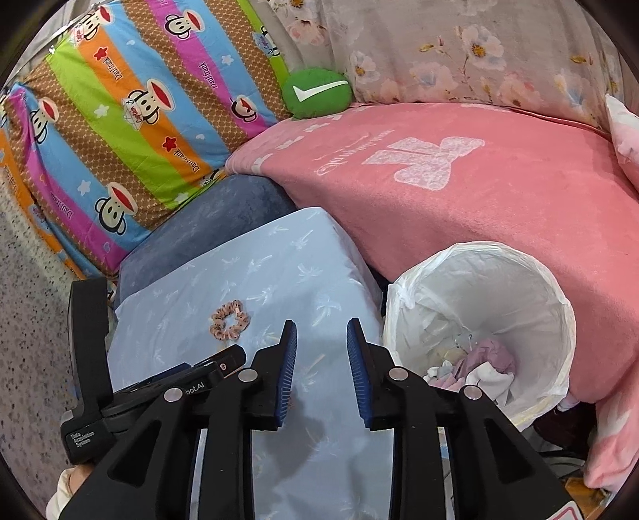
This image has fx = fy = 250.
Find the distance between the spot at <175, 424> and the camera. Roughly is fine. Don't use digits. Answer: Two inches
From the camera, how far is the spot at <389, 475>? Roughly is fine. Don't use digits. Answer: Seven inches
How far into the scene is the spot at <248, 215>, counting from the camera? Roughly is fine. Don't use digits. Answer: Thirty-two inches
The spot at <401, 390> and the spot at <211, 252>: which of them is farther from the lens? Answer: The spot at <211, 252>
how far apart the spot at <175, 424> and the spot at <389, 475>
Roughly is fine. Don't use digits. Answer: Eight inches
